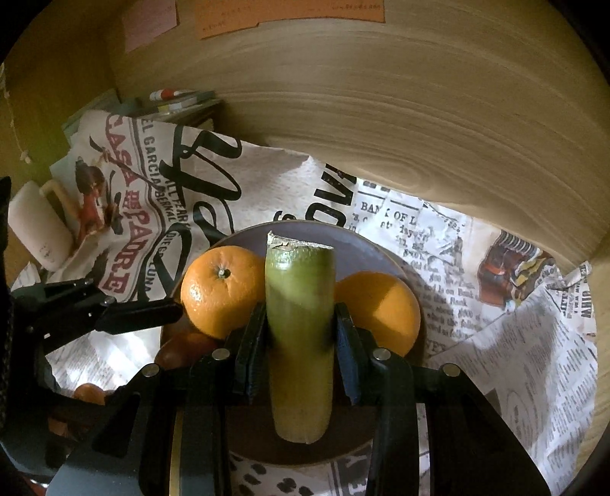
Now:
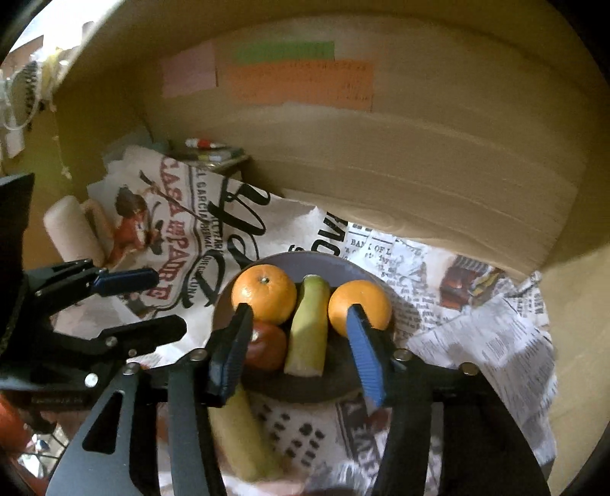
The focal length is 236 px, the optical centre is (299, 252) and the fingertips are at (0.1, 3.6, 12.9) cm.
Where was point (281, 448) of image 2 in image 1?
out of view
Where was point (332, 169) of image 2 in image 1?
[332, 106]
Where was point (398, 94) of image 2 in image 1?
[421, 1]
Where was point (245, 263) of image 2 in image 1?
[216, 239]
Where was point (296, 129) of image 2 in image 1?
[280, 55]
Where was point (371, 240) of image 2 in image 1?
[389, 204]
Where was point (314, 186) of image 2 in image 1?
[308, 129]
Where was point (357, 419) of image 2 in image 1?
[357, 472]
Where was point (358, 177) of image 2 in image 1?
[370, 115]
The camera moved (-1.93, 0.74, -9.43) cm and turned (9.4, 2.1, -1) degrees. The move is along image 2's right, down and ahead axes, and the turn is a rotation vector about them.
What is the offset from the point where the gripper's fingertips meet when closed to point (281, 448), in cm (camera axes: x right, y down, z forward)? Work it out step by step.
In image 1: out of view, so can't triangulate
Estimated depth ≈ 14.8 cm
Right of the camera ≈ -1.5 cm
Down from the camera ≈ 16.6 cm
Offset = (right, down, depth) - fingertips = (-1.5, 16.6, 14.8) - (0.1, 3.6, 12.9) = (-1.6, 13.0, 1.9) cm
Between the fingers? no
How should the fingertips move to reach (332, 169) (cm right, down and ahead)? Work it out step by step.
In image 1: (332, 106)
Lens distortion: too large to triangulate
Estimated depth ≈ 30.4 cm
Right of the camera ≈ 4.6 cm
Down from the camera ≈ -11.3 cm
Offset = (right, down, depth) - fingertips = (4.6, -11.3, 30.4) - (0.1, 3.6, 12.9) = (4.5, -14.9, 17.5) cm
Between the fingers? no
